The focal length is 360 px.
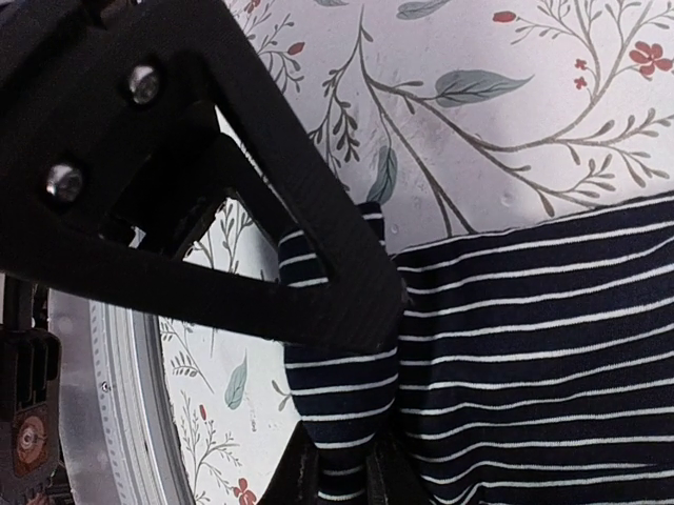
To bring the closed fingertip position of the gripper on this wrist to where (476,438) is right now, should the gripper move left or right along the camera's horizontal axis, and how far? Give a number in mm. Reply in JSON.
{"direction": "right", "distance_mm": 34}

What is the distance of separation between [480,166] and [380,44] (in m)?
0.067

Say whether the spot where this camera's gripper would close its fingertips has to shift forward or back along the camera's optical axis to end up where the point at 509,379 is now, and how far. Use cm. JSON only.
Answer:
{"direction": "back", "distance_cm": 1.7}

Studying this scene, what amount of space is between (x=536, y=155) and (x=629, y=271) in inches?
1.59

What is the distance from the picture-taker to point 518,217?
0.088 m

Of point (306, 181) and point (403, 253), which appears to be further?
point (403, 253)

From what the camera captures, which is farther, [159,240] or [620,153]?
[159,240]

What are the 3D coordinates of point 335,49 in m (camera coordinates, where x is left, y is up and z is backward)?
(0.001, 0.087, -0.139)

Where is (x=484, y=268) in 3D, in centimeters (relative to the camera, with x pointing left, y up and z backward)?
(-3.8, -0.5, -8.7)

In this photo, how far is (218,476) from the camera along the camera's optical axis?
15.4 cm

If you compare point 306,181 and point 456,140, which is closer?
point 306,181

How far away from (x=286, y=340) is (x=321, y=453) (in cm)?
3.2

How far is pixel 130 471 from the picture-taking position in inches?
8.94

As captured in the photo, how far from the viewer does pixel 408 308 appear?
0.325 ft

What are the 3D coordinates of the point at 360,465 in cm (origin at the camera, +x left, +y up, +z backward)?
(-0.5, -4.8, -7.0)

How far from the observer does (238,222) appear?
0.162 m

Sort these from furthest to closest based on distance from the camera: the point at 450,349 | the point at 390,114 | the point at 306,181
1. the point at 390,114
2. the point at 450,349
3. the point at 306,181

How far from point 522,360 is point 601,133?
2.51 inches

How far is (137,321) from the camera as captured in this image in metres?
0.233

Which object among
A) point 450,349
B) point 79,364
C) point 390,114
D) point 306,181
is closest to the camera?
point 306,181

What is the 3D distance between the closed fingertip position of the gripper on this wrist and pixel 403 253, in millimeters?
56

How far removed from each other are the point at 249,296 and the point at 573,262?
0.073 metres

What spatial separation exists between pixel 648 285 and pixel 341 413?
7.7 centimetres

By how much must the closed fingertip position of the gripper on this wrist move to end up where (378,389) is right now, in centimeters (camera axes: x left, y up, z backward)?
(-0.8, 2.0, 1.6)

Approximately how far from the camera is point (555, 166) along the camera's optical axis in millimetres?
83

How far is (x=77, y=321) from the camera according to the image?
0.355 m

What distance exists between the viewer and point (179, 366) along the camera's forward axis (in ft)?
0.604
